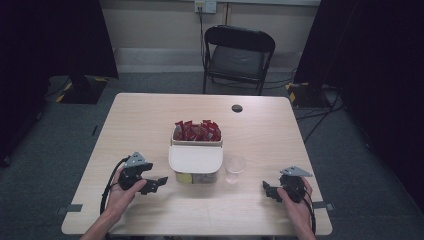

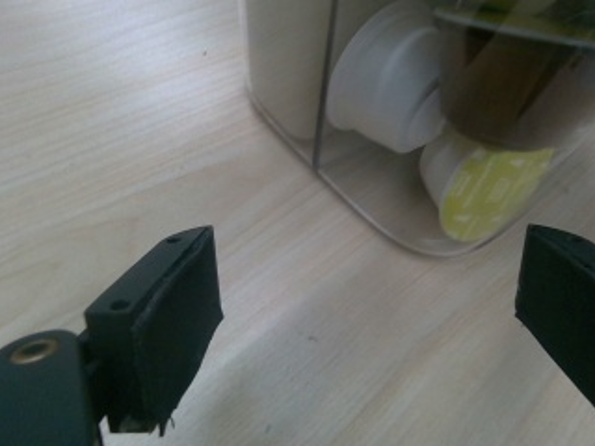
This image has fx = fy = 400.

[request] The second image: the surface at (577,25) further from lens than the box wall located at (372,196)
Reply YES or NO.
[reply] NO.
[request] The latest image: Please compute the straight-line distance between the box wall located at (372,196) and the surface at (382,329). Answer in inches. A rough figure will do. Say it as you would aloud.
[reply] Two inches.
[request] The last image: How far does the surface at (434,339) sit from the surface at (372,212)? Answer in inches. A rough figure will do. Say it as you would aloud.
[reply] Two inches.
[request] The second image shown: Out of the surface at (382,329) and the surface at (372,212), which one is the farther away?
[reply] The surface at (372,212).
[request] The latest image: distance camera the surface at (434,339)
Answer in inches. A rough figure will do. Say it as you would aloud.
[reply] Six inches.
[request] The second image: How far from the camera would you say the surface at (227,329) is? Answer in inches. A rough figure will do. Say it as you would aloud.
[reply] Six inches.
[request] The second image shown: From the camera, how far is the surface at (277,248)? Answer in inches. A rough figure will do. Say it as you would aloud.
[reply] Six inches.
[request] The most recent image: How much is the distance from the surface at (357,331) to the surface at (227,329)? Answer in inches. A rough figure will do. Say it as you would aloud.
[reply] Two inches.
